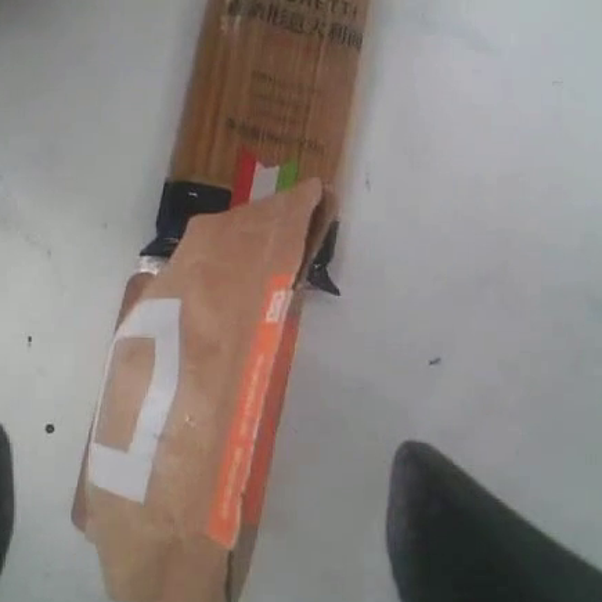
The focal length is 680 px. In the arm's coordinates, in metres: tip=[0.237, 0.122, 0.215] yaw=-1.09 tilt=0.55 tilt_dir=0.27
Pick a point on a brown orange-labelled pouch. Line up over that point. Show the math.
Brown orange-labelled pouch: at (179, 450)
Going straight down, the gripper lands at: (166, 463)
Error right in the image ≈ 0.004 m
Error up in the image ≈ 0.003 m
Image right, in the arm's axes = (cos(yaw), sin(yaw)) = (cos(-1.09), sin(-1.09)) = (0.462, -0.887)
Image up, in the arm's axes = (-sin(yaw), cos(yaw)) = (0.887, 0.462)
Move = error right * image right + error up * image up = 0.004 * (0.462, -0.887) + 0.003 * (0.887, 0.462) = (0.005, -0.002) m
Target = tip + move = (0.237, 0.122) + (0.005, -0.002) = (0.242, 0.120) m
Length of the move = sqrt(0.005^2 + (-0.002)^2) = 0.005 m
Lined up already (within 0.02 m)? 0.005 < 0.02, so yes
